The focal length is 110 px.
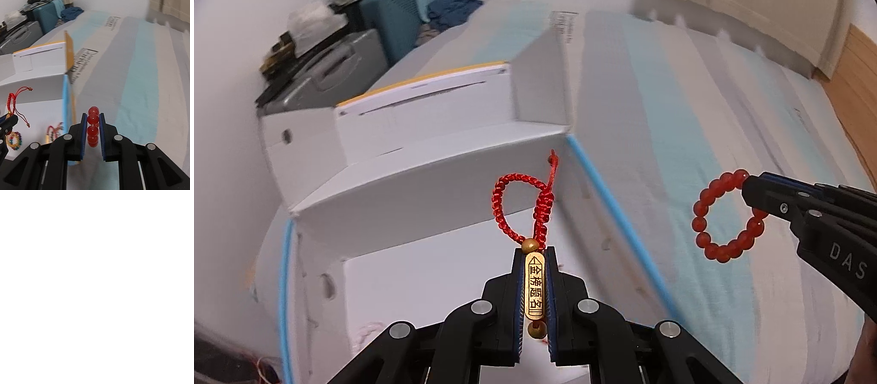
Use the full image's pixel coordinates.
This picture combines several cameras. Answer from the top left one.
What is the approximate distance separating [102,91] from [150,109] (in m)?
0.187

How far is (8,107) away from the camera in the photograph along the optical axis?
0.148 meters

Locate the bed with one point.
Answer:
(152, 90)

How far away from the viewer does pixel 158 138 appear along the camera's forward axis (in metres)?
0.282

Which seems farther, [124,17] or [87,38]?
[124,17]

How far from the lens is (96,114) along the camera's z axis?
127 millimetres

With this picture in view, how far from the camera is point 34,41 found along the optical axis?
76.1 cm

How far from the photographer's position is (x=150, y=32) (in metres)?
0.672

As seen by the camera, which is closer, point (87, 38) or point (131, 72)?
point (131, 72)

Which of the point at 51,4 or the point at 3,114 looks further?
the point at 51,4

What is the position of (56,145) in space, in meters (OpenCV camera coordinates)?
(-0.026, 0.035, 0.065)

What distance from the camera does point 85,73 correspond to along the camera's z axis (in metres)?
0.449

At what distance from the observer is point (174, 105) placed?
34.2cm

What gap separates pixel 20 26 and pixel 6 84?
729mm

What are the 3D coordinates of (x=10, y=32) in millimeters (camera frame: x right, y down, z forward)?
(-695, -503, 560)

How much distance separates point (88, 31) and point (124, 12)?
52.9 centimetres

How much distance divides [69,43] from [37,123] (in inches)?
11.59

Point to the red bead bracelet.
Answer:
[93, 126]

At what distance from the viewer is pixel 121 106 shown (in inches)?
13.96
